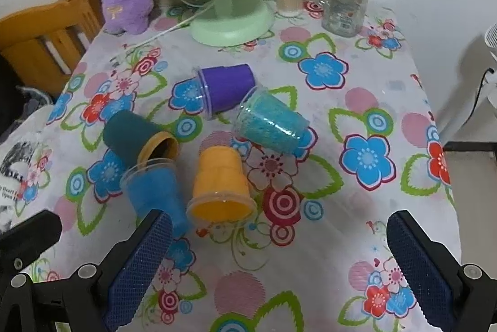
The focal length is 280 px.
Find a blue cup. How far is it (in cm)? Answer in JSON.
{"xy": [149, 184], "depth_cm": 27.7}
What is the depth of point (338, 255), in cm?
29.5
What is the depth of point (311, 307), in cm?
26.3
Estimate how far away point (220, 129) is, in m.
0.39
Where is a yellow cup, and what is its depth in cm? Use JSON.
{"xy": [222, 194], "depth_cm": 26.2}
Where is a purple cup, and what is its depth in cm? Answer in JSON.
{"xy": [224, 85], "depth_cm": 36.6}
